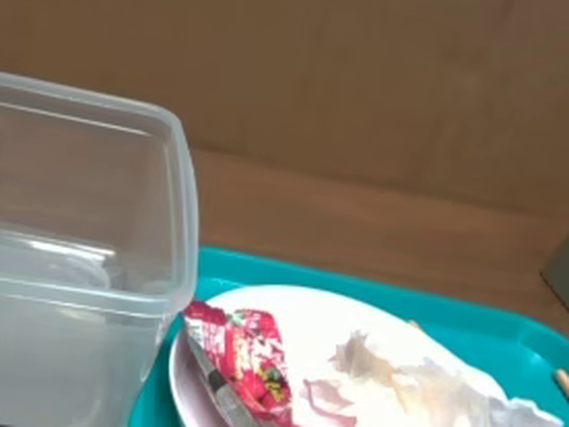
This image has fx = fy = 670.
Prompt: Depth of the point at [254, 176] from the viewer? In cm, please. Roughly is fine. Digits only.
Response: 60

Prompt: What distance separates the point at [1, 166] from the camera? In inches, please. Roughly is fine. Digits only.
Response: 15

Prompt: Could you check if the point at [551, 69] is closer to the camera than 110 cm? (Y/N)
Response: Y

